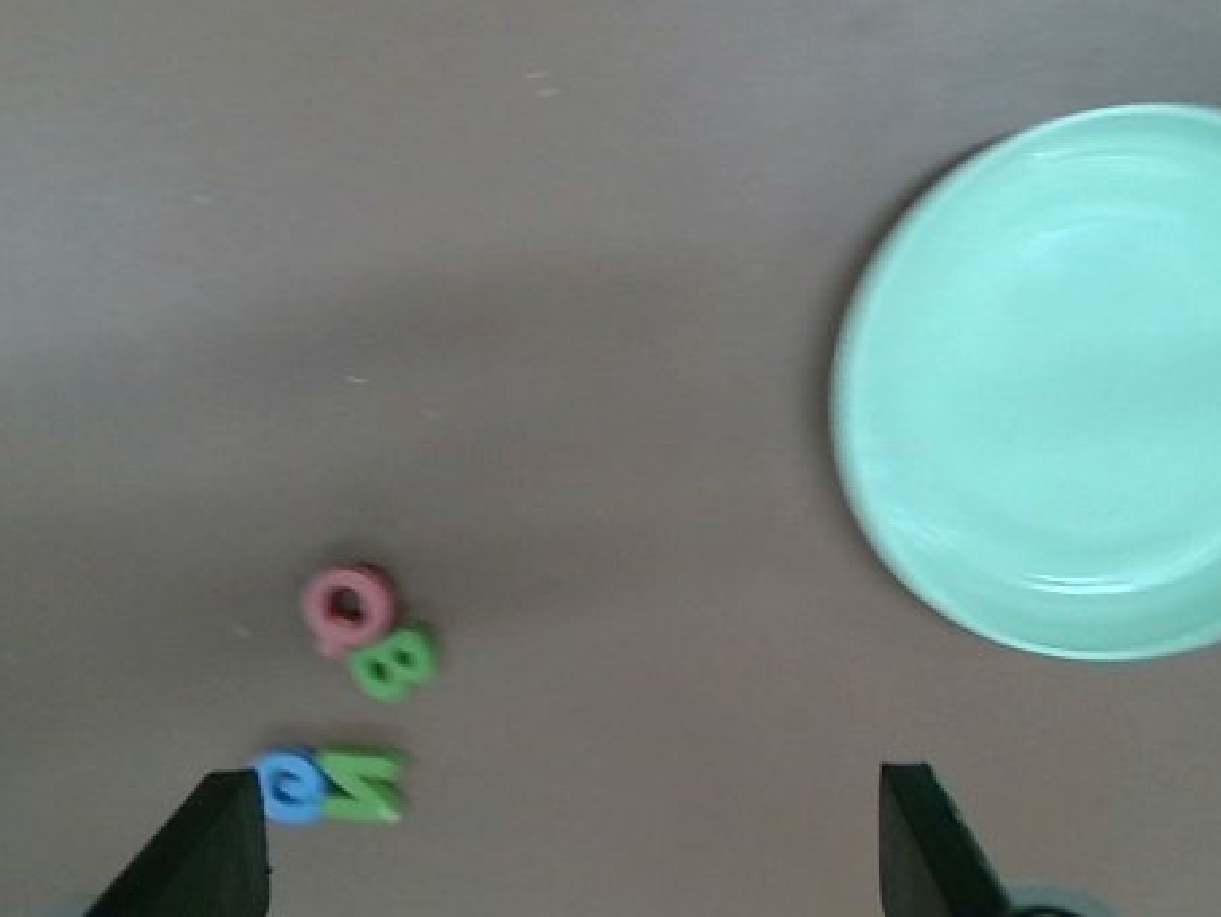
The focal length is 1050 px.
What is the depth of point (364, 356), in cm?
39.4
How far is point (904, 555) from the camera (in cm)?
37.7
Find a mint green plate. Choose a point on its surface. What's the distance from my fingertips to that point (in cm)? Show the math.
Where the fingertips would meet: pixel (572, 783), depth ≈ 16.4 cm
Mint green plate: pixel (1128, 372), depth ≈ 38.2 cm
Ahead = object depth - fingertip depth = 38.2 - 16.4 = 21.8 cm
Right of the fingertips ≈ 19.0 cm
Down from the fingertips ≈ -7.2 cm
Total distance = √(ahead² + right² + down²) = √(21.8² + 19.0² + (-7.2)²) = 29.8 cm
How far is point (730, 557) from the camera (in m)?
0.405
